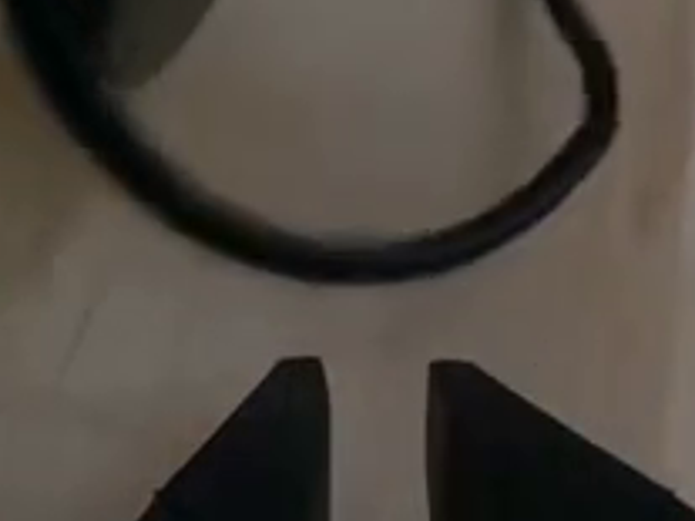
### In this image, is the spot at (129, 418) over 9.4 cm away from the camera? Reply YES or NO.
YES.

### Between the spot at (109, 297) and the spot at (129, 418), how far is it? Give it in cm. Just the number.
1.4

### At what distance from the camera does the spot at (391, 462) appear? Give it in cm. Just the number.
13.3

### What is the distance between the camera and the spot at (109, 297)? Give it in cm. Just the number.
12.6

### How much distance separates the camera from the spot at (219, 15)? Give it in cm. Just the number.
14.5

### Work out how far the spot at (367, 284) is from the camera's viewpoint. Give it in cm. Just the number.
14.0

